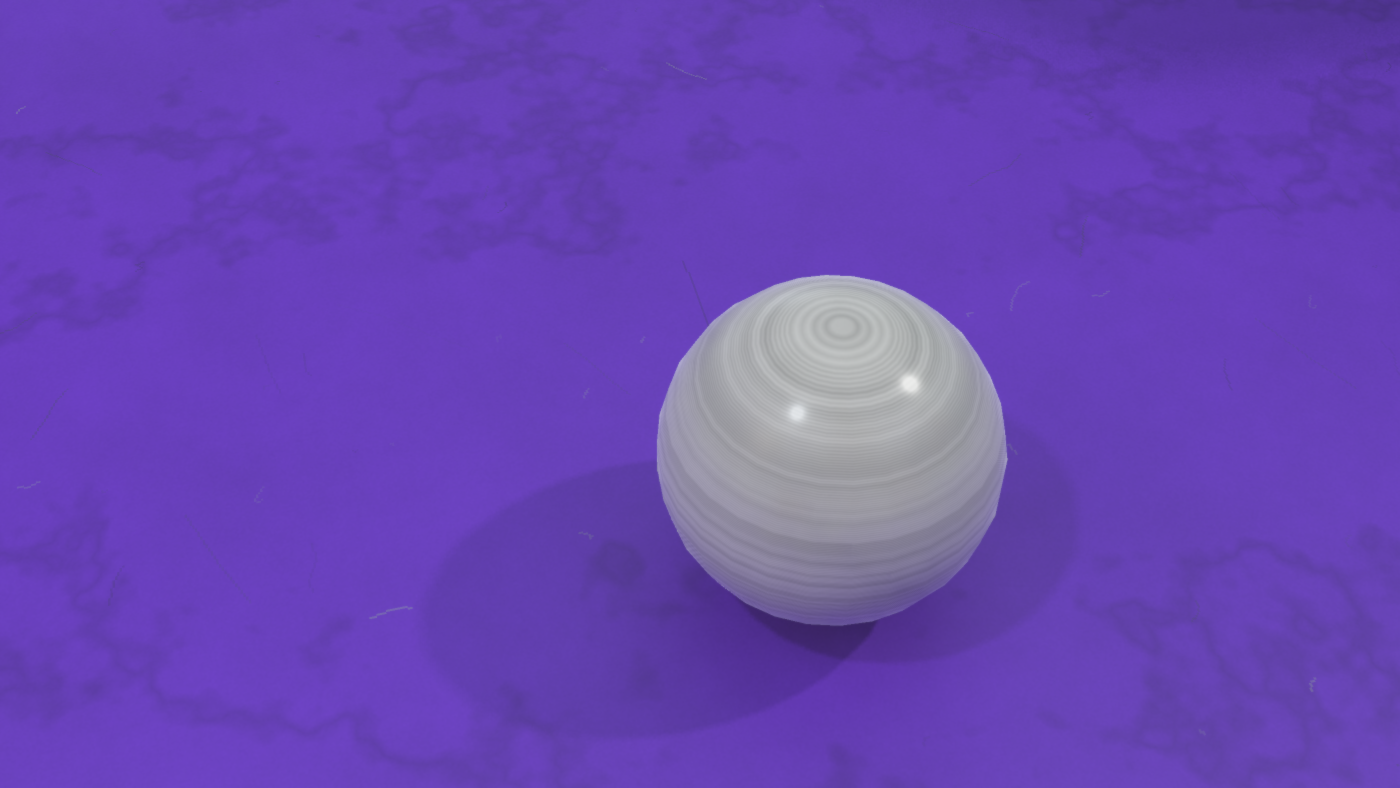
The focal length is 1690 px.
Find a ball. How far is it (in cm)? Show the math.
Location: (831, 450)
Opposite edges: (676, 528), (987, 373)
Size in the image = √((987 - 676)² + (528 - 373)²) = 347 px
Physical size ≈ 6.4 cm
Depth = focal length · physical size / size in the image = 1690 · 6.4 / 347 = 31.2 cm
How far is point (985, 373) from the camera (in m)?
0.31
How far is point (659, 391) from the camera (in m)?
0.38
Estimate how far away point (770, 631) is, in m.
0.34
